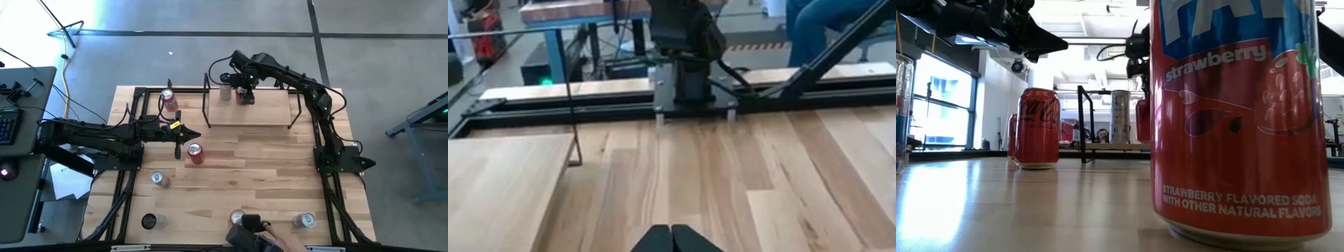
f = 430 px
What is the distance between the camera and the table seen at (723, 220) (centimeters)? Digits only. 44.9
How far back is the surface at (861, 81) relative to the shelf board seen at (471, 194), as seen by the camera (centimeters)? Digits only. 29.2
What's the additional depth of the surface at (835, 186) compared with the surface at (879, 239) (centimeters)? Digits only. 8.0
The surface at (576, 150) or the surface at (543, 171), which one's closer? surface at (543, 171)
